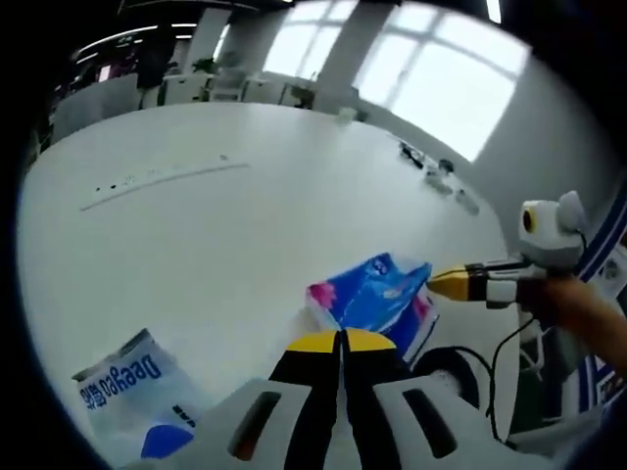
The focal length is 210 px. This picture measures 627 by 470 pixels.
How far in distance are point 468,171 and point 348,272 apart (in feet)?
7.123

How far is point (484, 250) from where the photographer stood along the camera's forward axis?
462mm

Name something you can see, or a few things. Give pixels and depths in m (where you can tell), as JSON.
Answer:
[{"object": "blue pack", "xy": [378, 296], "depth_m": 0.174}, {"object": "white packet", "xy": [133, 377]}, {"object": "table", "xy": [245, 225], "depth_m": 0.210}]

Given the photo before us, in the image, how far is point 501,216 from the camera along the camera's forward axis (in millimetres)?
1614

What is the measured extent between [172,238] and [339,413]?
0.691ft

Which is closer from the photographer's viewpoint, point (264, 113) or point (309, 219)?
point (309, 219)

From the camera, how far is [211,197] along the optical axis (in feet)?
0.719

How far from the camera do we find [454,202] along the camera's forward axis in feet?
2.186

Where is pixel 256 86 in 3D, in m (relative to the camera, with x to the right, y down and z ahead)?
(-1.109, -2.195, 2.190)

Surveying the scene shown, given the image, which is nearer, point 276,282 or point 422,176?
point 276,282

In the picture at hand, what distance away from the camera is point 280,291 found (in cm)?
17.3

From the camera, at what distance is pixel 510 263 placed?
0.165 meters

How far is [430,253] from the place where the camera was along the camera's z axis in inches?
12.59

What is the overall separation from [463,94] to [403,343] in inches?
94.44

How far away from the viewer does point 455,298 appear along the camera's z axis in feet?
0.573

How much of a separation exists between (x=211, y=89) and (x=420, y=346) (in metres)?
3.077

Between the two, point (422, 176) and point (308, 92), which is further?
point (308, 92)

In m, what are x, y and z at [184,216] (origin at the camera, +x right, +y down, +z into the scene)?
(-0.163, -0.027, 0.182)
